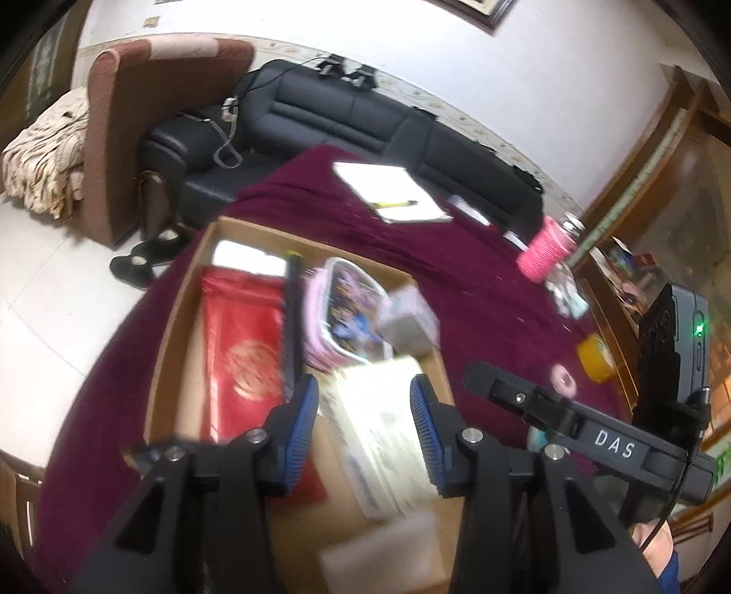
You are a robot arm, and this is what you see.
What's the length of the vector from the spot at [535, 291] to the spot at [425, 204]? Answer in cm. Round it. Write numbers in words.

thirty-two centimetres

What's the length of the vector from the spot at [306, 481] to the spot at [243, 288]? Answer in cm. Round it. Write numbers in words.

fourteen centimetres

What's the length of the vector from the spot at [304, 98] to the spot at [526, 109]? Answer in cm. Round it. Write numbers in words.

one hundred twenty-five centimetres

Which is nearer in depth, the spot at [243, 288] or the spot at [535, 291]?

the spot at [243, 288]

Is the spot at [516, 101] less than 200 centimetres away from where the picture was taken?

yes

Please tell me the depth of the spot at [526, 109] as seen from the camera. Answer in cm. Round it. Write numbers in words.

one hundred thirteen centimetres

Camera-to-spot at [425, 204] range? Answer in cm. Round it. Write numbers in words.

fifty-two centimetres

